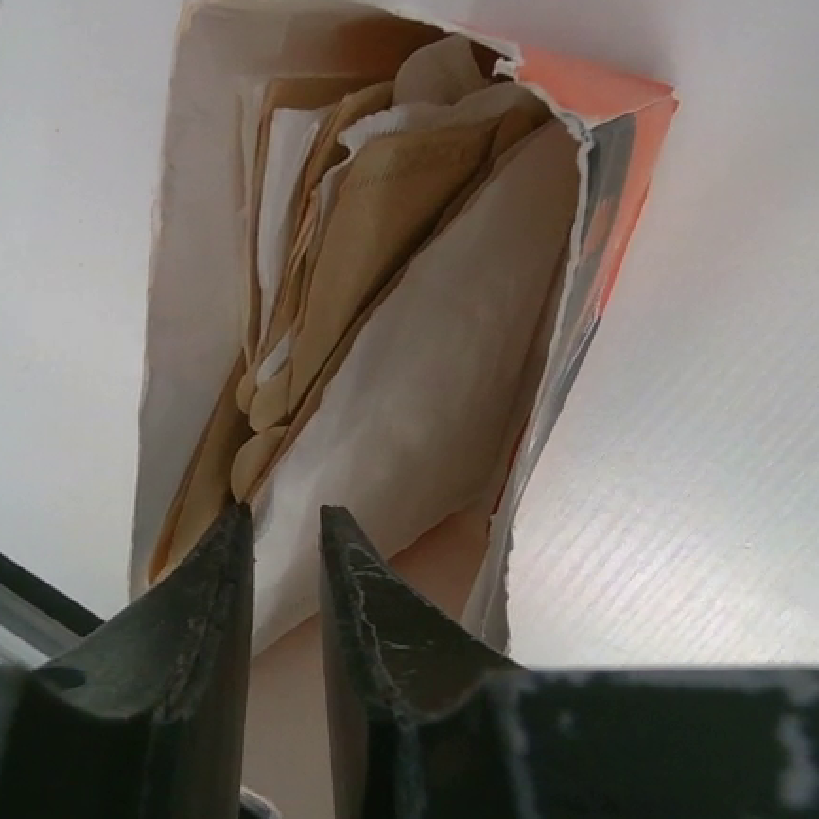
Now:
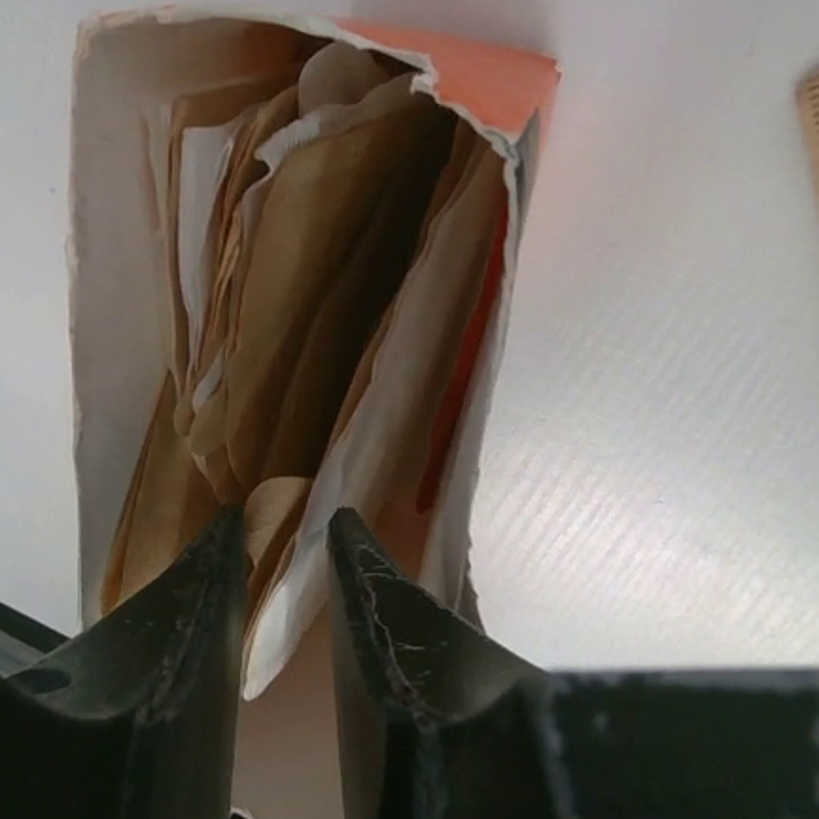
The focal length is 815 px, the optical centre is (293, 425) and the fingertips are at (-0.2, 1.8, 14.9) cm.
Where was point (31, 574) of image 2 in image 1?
[87, 561]
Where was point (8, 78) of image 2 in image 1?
[120, 78]
